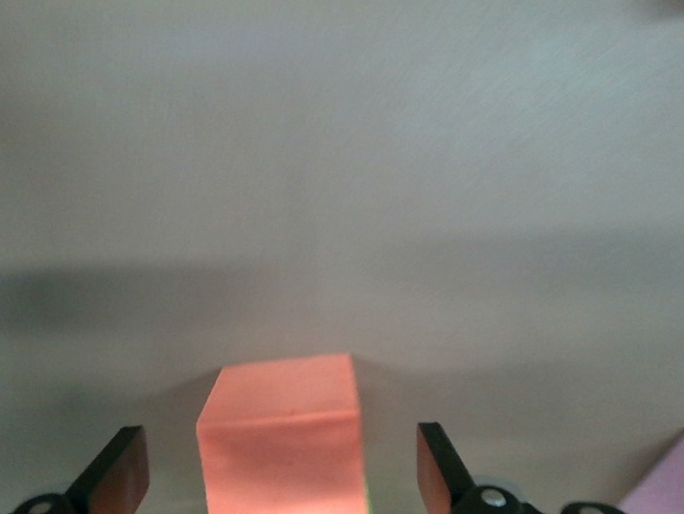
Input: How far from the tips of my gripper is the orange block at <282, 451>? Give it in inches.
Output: 0.3in
